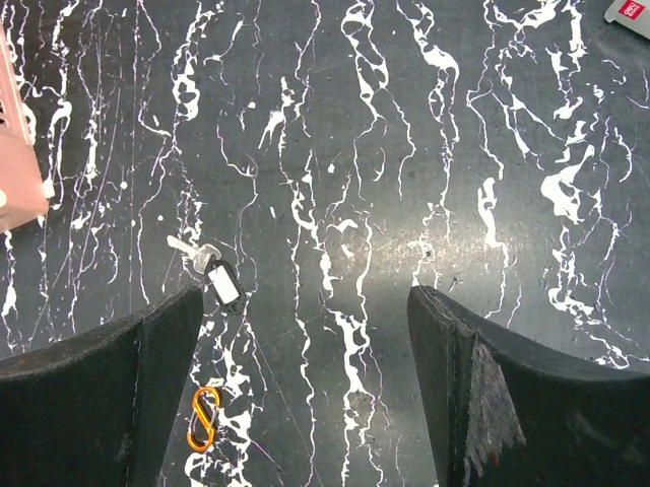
1. In the picture, is moving to the key at (x=201, y=254) from the centre a move away from or towards the left edge?
towards
2. To grab the tiny orange S-shaped clip at (x=199, y=413), should the gripper head left or right in the camera's view?
left
3. Zoomed in at the bottom of this image and scrolling up, which of the tiny orange S-shaped clip at (x=199, y=413) or the key at (x=201, y=254) comes into view first?
the tiny orange S-shaped clip
